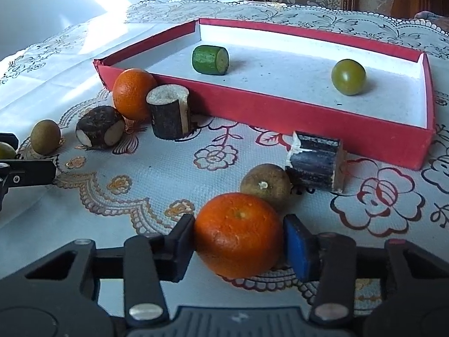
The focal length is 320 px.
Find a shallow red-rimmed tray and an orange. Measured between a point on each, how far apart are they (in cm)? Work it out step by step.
Shallow red-rimmed tray: pixel (277, 86), depth ≈ 30.8 cm
Orange: pixel (237, 230), depth ≈ 12.2 cm
Difference in the image plane ≈ 9.9 cm
Depth difference = 30.8 - 12.2 = 18.6 cm
Distance = sqrt(difference in the image plane^2 + depth difference^2) = sqrt(9.9^2 + 18.6^2) = 21.1 cm
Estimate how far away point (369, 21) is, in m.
0.530
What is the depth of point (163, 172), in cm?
21.3
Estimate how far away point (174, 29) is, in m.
0.401
